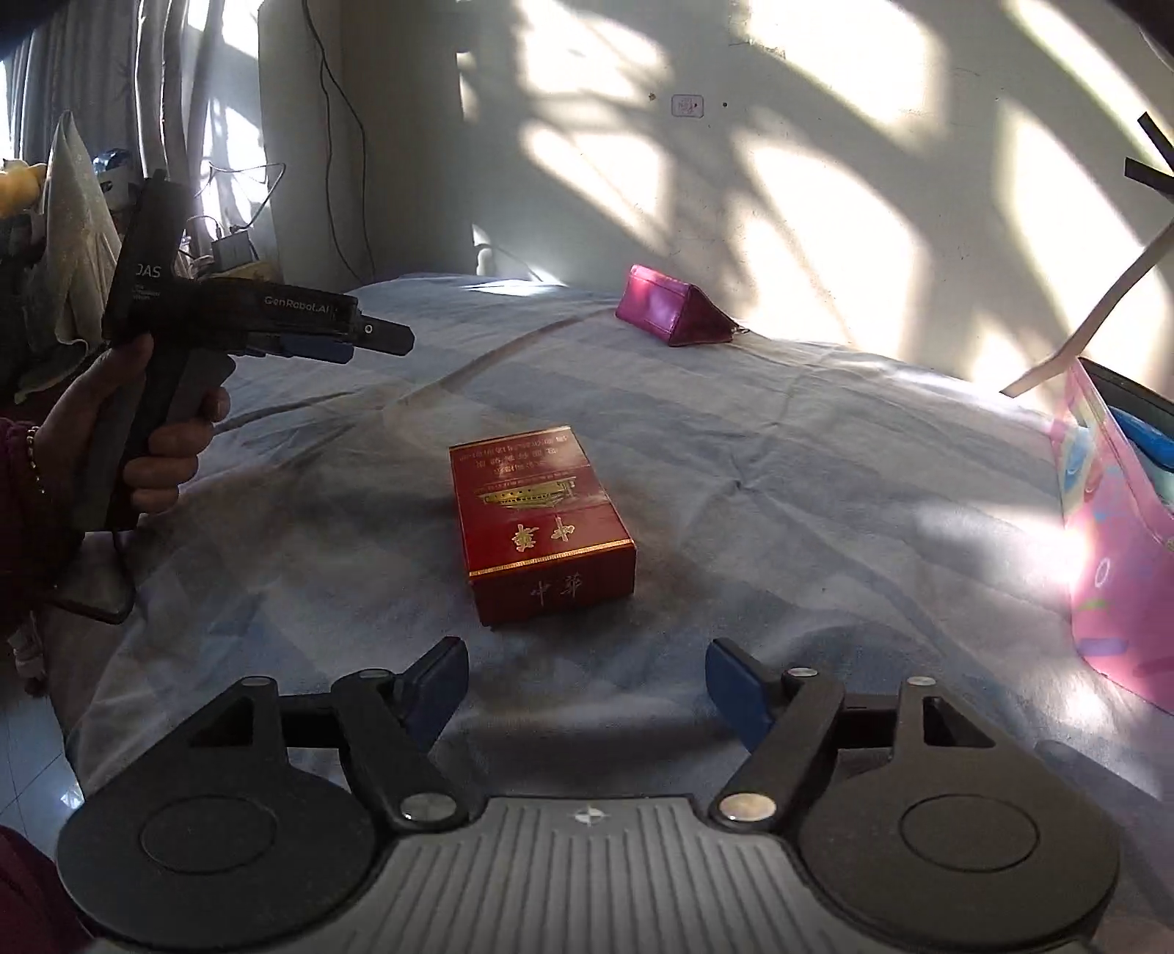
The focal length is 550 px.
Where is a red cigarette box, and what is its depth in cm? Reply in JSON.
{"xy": [544, 525], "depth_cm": 16.7}
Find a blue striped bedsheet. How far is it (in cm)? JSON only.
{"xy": [808, 470], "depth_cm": 25.7}
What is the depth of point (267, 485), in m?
0.255
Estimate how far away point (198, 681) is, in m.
0.155
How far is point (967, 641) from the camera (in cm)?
16.2
